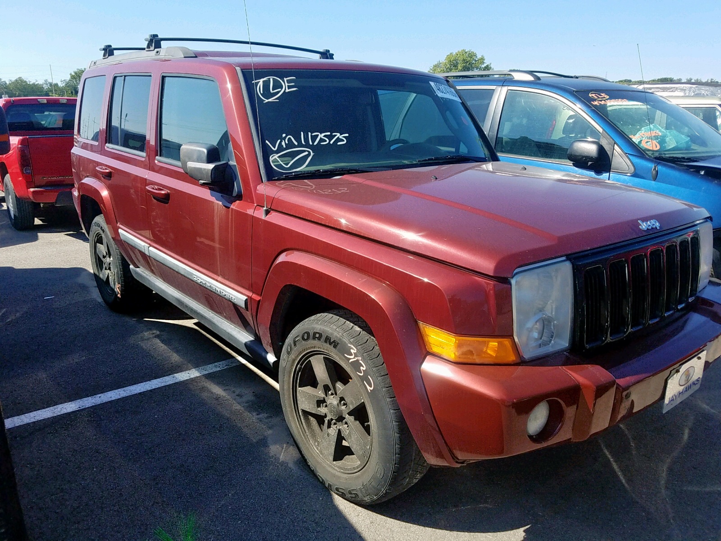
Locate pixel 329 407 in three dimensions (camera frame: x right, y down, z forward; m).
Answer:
(-0.14, 0.61, 2.61)

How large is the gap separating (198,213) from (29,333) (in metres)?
2.35

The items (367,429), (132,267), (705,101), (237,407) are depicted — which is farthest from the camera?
(705,101)

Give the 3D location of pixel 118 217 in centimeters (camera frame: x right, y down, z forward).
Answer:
(-179, -39, 436)

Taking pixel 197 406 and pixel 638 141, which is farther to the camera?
pixel 638 141

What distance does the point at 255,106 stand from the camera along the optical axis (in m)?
2.97

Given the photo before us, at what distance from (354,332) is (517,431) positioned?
72 centimetres

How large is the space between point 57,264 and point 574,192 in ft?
19.7

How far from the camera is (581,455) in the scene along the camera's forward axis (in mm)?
2928

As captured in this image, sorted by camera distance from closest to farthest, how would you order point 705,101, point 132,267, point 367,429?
point 367,429 → point 132,267 → point 705,101

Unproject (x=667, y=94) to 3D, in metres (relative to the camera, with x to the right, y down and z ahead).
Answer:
(5.29, -3.02, 10.19)

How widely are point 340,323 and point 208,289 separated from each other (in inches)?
46.8

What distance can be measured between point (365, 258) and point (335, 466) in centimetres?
100

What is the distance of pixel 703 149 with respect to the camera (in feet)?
17.0

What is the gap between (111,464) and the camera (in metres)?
2.89

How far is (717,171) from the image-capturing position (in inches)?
175

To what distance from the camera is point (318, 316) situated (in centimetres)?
254

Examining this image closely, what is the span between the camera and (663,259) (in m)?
2.46

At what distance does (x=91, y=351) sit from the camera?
424 cm

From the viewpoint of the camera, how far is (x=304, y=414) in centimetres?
277

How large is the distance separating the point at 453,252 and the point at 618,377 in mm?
752

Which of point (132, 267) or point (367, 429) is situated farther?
point (132, 267)
